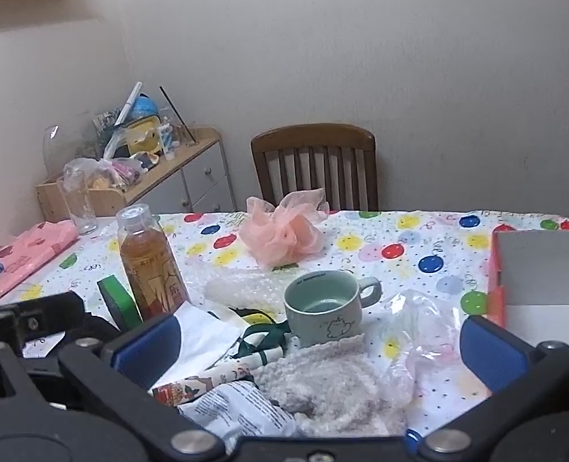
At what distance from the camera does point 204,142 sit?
1470mm

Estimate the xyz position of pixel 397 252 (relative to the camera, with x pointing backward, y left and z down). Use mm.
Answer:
(-656, -175, 35)

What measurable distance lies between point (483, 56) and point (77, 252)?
4.111 ft

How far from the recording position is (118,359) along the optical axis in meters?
0.094

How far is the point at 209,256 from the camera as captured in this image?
0.759 m

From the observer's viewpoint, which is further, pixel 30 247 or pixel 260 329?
pixel 30 247

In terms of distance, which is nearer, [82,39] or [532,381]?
[532,381]

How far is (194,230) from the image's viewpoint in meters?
0.868

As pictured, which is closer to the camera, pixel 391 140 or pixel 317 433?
pixel 317 433

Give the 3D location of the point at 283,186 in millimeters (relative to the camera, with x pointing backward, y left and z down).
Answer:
(-1543, 4, -159)

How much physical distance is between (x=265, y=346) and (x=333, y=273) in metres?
0.119

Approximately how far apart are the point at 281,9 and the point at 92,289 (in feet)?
3.429

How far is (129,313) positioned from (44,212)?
0.804 metres

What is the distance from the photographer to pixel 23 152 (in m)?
1.073

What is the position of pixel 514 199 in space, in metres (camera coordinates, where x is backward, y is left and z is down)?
(-1.332, -0.789, -0.104)

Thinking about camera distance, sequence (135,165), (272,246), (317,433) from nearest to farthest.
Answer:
(317,433), (272,246), (135,165)

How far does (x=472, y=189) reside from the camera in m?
1.365

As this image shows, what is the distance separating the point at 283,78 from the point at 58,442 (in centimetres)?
143.4

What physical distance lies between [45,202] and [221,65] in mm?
746

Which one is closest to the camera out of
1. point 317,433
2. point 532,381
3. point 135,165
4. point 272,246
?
point 532,381

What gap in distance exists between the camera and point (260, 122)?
1476 mm

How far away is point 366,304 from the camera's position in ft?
1.653

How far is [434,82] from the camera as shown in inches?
49.06
